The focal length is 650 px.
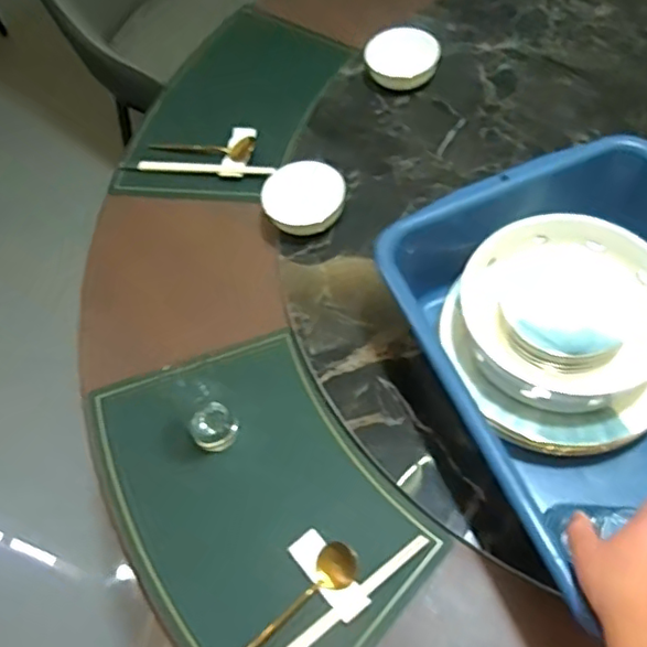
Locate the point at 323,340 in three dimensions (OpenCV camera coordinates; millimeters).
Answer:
(0, 23, 881)

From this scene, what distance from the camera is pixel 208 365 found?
2.881 ft

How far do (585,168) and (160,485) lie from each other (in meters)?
0.684

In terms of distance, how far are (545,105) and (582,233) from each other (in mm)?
362

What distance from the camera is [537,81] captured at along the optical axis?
42.82 inches

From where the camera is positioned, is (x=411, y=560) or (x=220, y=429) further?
(x=220, y=429)

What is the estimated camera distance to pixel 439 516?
2.424ft

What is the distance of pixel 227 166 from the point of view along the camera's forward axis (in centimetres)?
106.4

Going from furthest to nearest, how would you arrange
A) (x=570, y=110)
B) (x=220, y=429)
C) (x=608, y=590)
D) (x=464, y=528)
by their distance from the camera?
(x=570, y=110) > (x=220, y=429) > (x=464, y=528) > (x=608, y=590)

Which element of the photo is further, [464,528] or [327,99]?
[327,99]

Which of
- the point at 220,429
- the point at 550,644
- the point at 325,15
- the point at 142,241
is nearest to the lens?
the point at 550,644

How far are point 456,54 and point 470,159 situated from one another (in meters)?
0.236

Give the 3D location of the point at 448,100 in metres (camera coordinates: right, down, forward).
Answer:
(0.206, -0.367, 1.082)

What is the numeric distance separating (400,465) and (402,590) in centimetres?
14.0

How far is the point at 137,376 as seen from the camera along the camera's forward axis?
0.884 meters

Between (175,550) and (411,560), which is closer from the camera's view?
(411,560)

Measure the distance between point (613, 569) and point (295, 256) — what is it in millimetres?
592

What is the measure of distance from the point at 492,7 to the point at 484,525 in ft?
3.057

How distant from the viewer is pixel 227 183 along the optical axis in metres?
1.075

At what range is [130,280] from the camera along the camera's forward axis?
0.934 metres

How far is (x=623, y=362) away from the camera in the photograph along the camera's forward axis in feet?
2.448

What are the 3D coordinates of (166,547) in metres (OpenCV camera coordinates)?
(-0.210, 0.300, 0.869)

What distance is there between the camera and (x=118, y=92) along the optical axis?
1.903 meters
